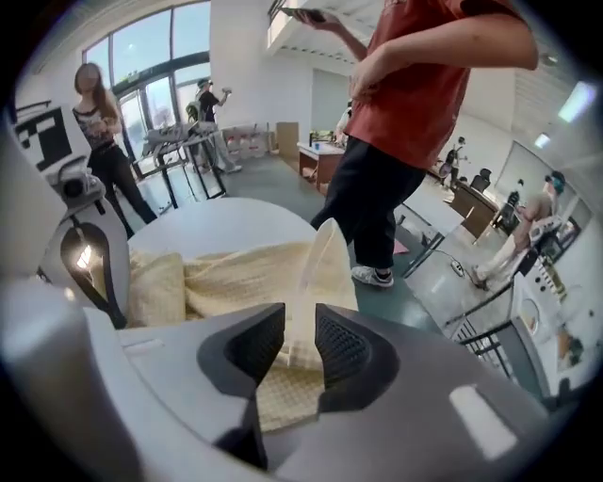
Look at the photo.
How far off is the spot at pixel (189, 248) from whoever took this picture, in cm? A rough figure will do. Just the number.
22

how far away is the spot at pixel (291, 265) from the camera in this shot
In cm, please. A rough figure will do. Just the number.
20

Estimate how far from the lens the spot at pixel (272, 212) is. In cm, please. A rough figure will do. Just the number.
30

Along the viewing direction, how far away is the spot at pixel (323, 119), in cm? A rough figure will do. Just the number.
339

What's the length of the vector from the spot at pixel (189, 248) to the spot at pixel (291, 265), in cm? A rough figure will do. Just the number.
19

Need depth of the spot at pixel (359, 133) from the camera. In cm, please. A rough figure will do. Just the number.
29

